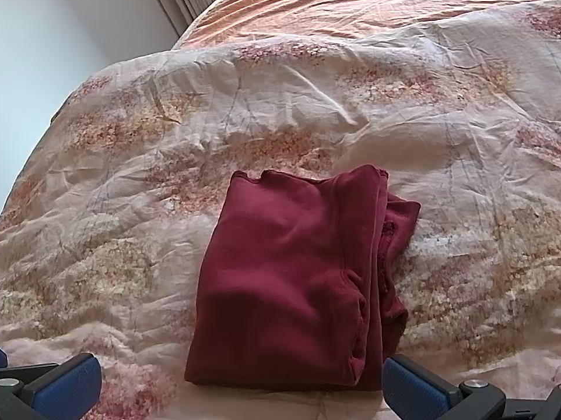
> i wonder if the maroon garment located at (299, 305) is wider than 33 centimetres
No
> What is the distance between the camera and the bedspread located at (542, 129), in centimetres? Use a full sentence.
The bedspread located at (542, 129) has a depth from the camera of 45.4 centimetres.
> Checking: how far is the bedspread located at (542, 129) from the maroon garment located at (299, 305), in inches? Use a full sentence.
Measured in 3D, the distance from the bedspread located at (542, 129) to the maroon garment located at (299, 305) is 15.6 inches.
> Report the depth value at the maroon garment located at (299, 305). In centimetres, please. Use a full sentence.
The range from the camera to the maroon garment located at (299, 305) is 44.2 centimetres.
